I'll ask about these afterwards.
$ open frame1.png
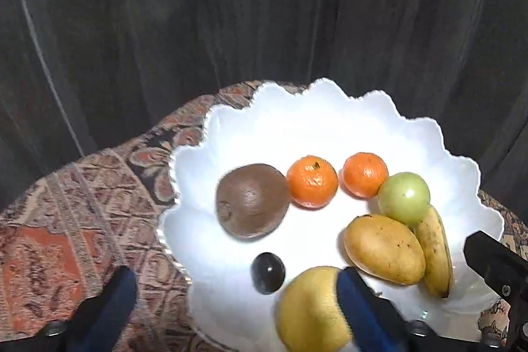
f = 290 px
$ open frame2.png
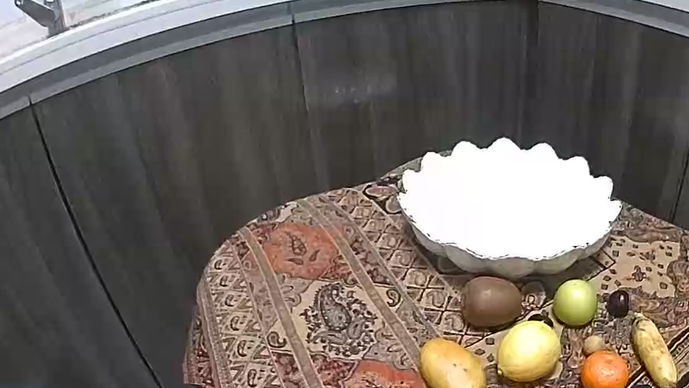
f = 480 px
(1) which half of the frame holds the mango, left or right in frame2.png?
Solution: Right.
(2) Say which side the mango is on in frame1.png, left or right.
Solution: Right.
